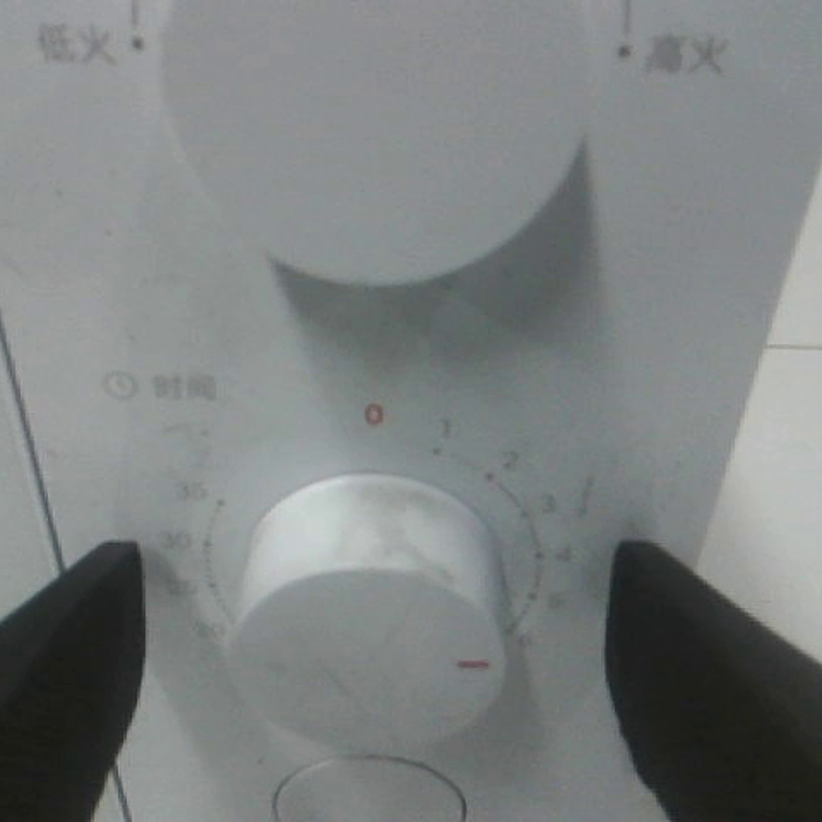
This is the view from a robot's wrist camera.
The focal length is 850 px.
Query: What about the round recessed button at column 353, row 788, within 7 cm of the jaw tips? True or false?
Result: true
